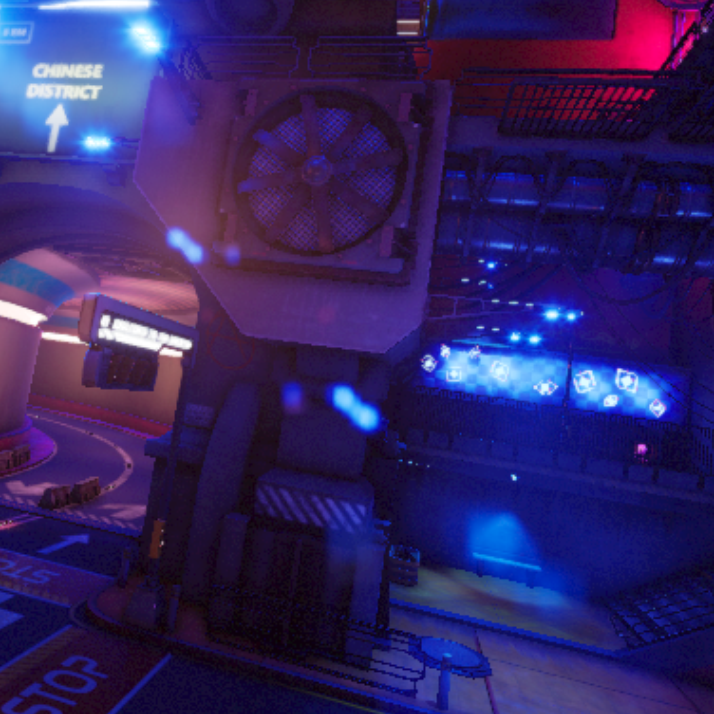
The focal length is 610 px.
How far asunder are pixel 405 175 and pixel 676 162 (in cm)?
592

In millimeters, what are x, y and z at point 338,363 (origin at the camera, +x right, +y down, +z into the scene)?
(-557, 127, 15635)

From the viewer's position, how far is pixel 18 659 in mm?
11934

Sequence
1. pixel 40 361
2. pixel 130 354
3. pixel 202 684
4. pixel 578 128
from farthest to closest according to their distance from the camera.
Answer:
pixel 40 361, pixel 578 128, pixel 202 684, pixel 130 354

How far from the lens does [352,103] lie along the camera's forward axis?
13155mm

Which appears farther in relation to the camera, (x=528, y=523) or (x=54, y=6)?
(x=528, y=523)

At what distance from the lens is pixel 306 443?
16187 millimetres

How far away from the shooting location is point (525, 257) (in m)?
16.2

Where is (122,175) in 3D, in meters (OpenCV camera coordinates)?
(-7.96, -6.16, 19.21)

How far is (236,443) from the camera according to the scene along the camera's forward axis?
1718 centimetres

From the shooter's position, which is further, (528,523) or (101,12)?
(528,523)

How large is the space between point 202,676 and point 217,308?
10.2 meters

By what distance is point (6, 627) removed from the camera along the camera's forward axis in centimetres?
1313

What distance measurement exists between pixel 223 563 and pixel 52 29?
18923mm

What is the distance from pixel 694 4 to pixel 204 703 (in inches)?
1495

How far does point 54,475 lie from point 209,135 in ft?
76.5

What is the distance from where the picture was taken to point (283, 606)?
15.1 m

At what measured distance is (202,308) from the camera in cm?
1889

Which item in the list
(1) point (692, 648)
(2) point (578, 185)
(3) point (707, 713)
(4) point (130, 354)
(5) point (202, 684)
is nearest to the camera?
(4) point (130, 354)

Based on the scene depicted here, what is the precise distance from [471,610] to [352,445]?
8.29 metres

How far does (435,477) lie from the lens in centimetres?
2632

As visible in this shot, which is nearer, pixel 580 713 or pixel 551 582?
pixel 580 713

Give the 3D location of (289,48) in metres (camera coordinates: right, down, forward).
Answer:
(-2.28, -10.25, 19.36)
